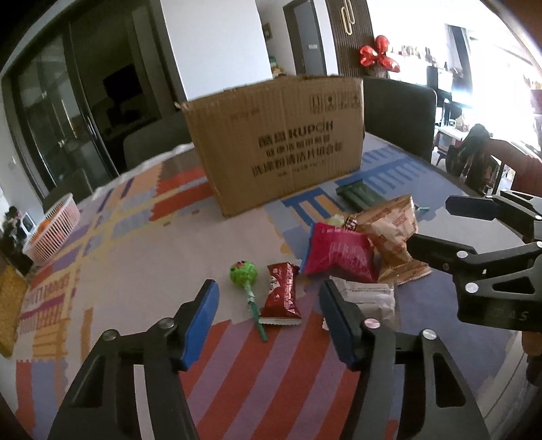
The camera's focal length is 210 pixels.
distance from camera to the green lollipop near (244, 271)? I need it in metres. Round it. 0.18 m.
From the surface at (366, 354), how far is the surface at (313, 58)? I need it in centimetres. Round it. 374 cm.
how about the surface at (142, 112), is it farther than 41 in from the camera Yes.
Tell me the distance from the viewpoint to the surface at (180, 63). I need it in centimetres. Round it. 89 cm.
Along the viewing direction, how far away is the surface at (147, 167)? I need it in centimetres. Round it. 54 cm.
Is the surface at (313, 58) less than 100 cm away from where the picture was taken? No.
